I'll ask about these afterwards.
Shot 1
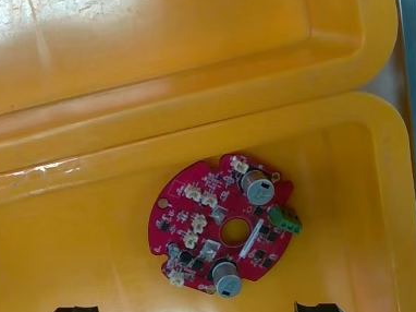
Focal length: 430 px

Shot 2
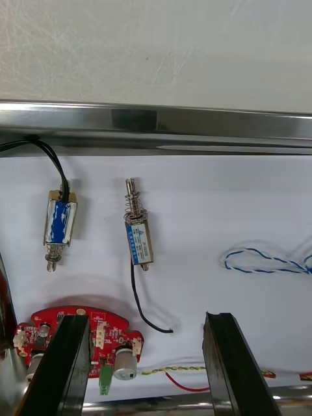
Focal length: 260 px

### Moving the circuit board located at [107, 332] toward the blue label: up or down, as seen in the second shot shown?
Up

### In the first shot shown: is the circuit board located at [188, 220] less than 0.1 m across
Yes

